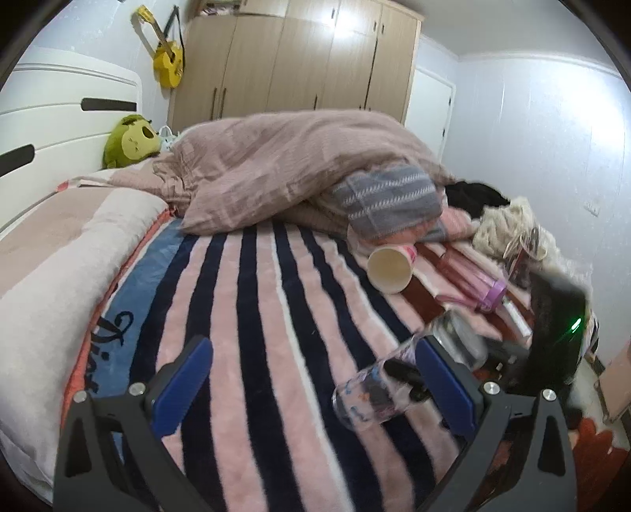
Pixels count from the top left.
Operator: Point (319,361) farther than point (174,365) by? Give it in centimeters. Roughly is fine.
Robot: Relative to point (174,365), point (319,361) is further back by 19 cm.
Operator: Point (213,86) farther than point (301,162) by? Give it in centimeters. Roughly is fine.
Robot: Relative to point (301,162), point (213,86) is further back by 90 cm.
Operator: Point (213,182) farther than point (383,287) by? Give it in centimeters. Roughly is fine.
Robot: Relative to point (383,287), point (213,182) is further back by 13 cm.
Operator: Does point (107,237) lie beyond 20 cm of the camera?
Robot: Yep
